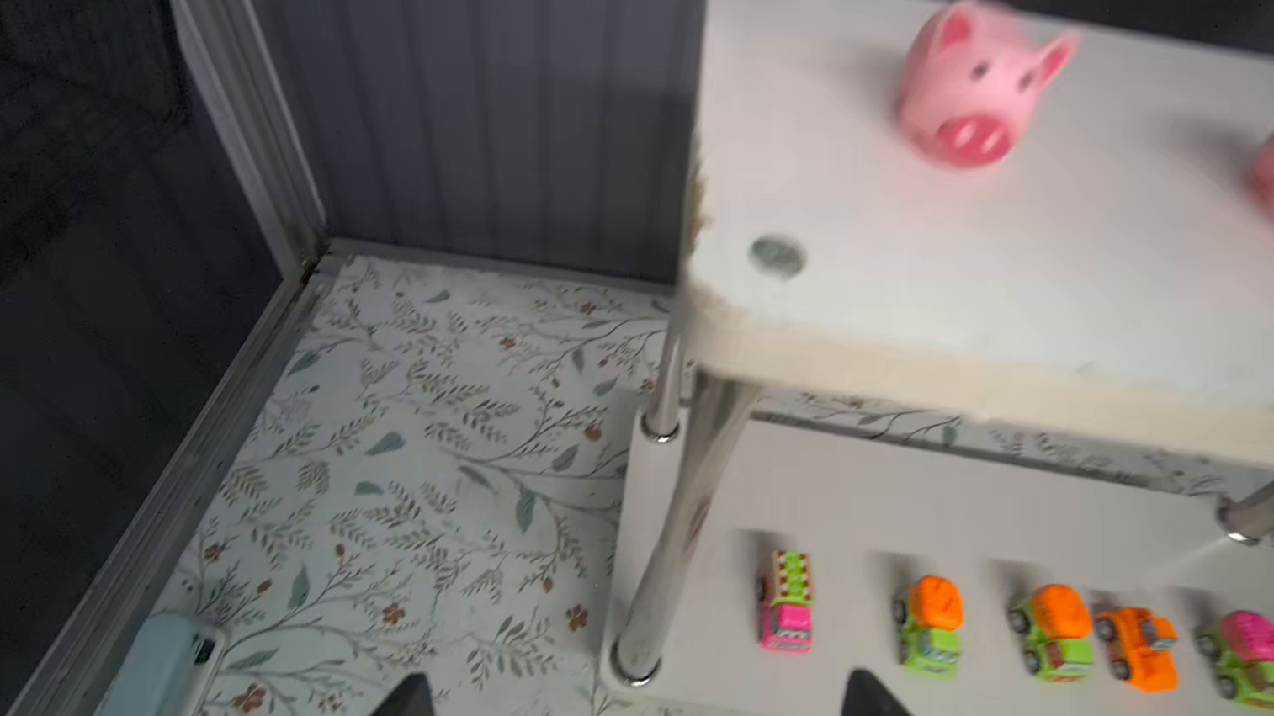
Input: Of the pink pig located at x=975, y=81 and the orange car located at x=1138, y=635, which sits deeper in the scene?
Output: The orange car.
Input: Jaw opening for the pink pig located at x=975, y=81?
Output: Probably around 3.5 cm.
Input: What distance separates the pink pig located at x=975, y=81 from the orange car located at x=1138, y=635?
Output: Just about 38.7 cm.
